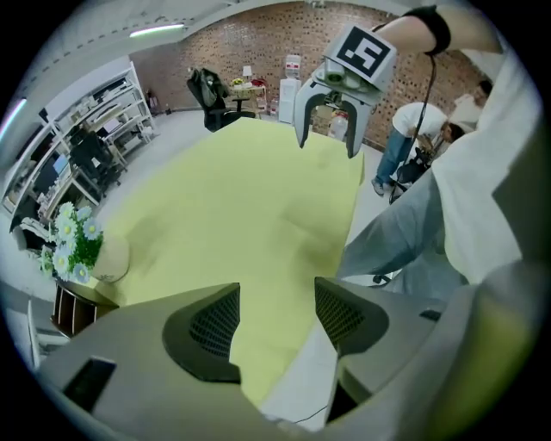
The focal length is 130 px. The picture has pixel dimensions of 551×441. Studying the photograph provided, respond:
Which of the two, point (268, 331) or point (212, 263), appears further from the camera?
point (212, 263)

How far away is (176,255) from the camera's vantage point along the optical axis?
0.196m

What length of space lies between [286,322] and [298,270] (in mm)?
82

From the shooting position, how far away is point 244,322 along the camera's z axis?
157mm

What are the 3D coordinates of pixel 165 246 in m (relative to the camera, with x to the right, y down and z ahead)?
(-0.213, 0.054, 0.201)

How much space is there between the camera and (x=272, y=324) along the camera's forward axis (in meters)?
0.158

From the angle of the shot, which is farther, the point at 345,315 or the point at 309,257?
the point at 309,257

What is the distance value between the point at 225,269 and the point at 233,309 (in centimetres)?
13.1

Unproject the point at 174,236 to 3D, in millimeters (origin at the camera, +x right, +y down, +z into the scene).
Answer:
(-200, 34, 213)

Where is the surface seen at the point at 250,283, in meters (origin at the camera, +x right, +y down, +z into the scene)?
(-0.043, 0.101, 0.187)

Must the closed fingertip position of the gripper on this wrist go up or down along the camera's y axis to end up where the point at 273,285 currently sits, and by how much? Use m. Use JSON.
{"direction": "down", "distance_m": 0.050}

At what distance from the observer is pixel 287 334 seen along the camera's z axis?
151 millimetres

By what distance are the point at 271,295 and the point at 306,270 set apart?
0.225 ft

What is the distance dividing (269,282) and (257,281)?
1.8cm

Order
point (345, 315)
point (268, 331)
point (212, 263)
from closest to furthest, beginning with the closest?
point (345, 315) < point (268, 331) < point (212, 263)

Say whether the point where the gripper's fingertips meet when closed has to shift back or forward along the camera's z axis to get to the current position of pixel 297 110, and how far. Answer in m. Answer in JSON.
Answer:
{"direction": "forward", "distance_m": 0.056}

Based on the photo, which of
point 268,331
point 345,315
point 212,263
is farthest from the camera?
point 212,263

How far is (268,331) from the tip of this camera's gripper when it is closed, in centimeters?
11.8

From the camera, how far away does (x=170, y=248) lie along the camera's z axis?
0.657 feet

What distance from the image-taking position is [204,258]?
0.199m

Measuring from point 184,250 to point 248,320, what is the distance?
161 millimetres

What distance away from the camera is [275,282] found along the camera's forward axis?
7.49 inches

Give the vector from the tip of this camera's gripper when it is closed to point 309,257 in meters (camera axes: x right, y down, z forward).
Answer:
(0.046, 0.013, 0.105)

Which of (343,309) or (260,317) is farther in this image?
(260,317)

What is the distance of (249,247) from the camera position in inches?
8.54

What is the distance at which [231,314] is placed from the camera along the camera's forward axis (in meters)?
0.075

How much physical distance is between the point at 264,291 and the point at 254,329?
0.059 metres
